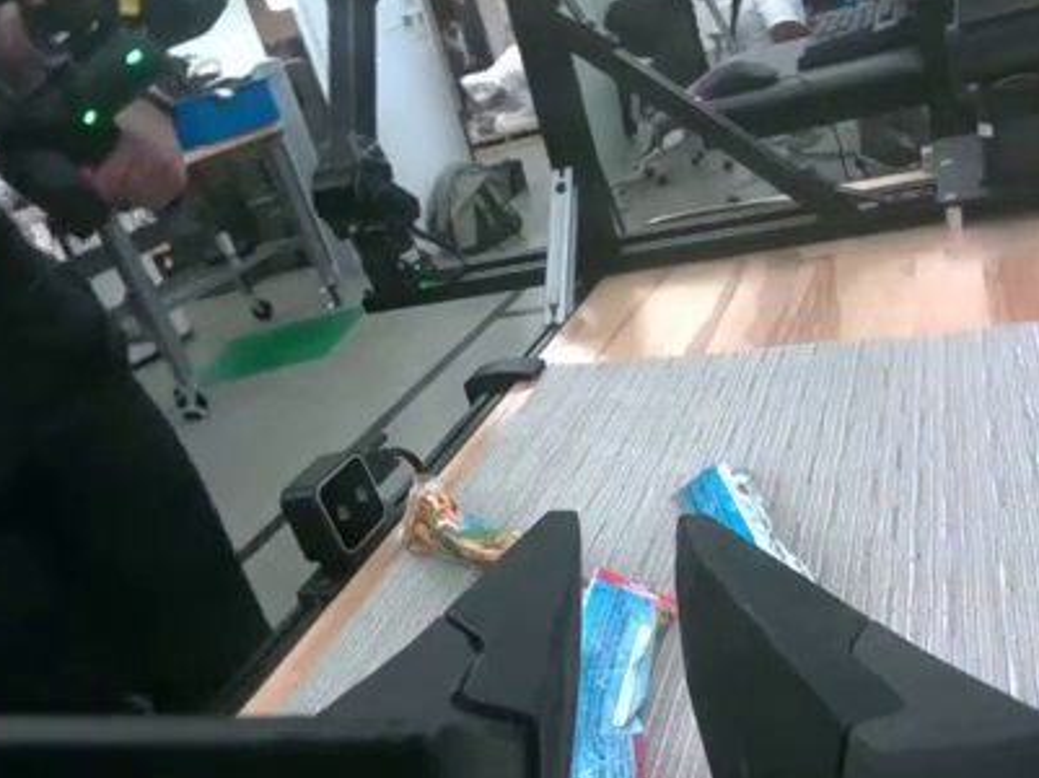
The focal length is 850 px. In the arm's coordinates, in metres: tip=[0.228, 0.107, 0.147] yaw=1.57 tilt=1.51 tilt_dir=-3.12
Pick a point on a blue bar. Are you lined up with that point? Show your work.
Blue bar: pixel (612, 667)
Going straight down, the gripper lands: below the image
Error right in the image ≈ -0.025 m
Error up in the image ≈ 0.151 m
Image right, in the arm's axes = (cos(yaw), sin(yaw)) = (cos(1.57), sin(1.57)) = (0.001, 1.000)
Image up, in the arm's axes = (-sin(yaw), cos(yaw)) = (-1.000, 0.001)
Move = error right * image right + error up * image up = -0.025 * (0.001, 1.000) + 0.151 * (-1.000, 0.001) = (-0.151, -0.025) m
Goal = tip + move = (0.228, 0.107) + (-0.151, -0.025) = (0.077, 0.082) m
Distance to move = sqrt((-0.151)^2 + (-0.025)^2) = 0.153 m
Lined up (within 0.02 m)? 0.153 >= 0.02, so no
